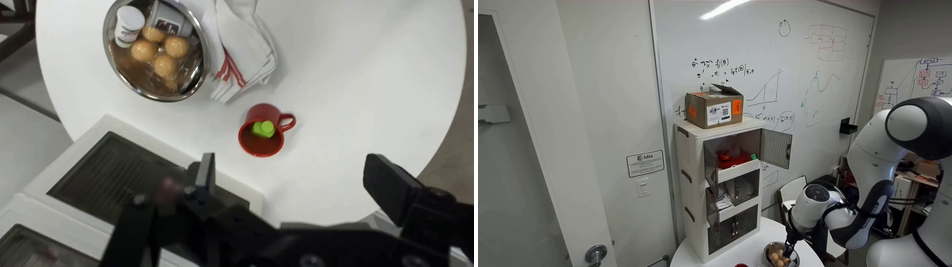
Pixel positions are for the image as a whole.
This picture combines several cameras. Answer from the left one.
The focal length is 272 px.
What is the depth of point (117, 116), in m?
0.693
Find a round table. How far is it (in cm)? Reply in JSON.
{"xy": [356, 74], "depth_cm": 52.8}
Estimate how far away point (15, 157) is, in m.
0.894
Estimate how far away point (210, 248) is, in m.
0.100
